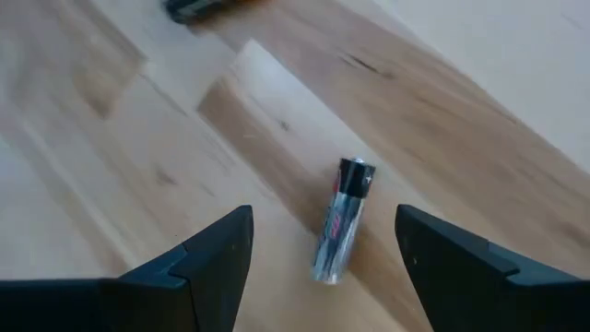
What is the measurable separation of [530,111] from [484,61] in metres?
0.02

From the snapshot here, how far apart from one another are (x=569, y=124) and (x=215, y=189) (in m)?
0.14

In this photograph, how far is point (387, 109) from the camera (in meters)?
0.12

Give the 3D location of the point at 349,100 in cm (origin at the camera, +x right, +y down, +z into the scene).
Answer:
(2.1, -2.8, 12.4)

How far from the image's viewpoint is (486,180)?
4.36 inches

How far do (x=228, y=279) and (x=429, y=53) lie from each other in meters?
0.11

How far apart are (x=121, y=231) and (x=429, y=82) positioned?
16.7 centimetres

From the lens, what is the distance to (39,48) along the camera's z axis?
6.87 inches

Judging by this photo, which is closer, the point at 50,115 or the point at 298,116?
the point at 298,116

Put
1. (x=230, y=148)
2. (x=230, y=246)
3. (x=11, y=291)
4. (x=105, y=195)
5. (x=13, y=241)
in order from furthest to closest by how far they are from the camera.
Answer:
(x=13, y=241)
(x=105, y=195)
(x=230, y=148)
(x=230, y=246)
(x=11, y=291)

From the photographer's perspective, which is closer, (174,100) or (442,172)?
(442,172)

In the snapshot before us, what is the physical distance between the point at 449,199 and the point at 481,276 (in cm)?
5.5

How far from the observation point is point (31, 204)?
0.18m

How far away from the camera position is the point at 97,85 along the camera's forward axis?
0.16 meters

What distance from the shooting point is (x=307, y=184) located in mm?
130

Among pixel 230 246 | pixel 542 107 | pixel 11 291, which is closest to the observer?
pixel 11 291

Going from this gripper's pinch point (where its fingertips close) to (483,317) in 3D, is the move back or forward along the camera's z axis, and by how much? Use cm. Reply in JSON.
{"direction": "back", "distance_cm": 4.6}

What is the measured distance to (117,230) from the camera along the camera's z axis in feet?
0.53

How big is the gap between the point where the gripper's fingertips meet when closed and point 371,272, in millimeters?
35

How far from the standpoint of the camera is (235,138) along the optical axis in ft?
0.46

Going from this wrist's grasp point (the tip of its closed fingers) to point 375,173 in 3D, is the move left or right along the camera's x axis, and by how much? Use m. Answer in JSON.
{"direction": "right", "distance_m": 0.020}

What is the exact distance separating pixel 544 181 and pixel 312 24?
0.11 meters

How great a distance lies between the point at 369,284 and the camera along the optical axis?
0.12 m

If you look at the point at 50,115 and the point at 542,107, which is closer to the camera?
the point at 542,107

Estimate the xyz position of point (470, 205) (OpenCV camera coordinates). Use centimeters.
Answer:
(6.5, 1.5, 11.2)

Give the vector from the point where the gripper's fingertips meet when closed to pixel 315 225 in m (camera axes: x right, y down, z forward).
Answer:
(-0.004, 0.007, 0.020)

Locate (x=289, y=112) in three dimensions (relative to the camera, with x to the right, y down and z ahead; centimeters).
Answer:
(-0.5, -2.4, 13.2)
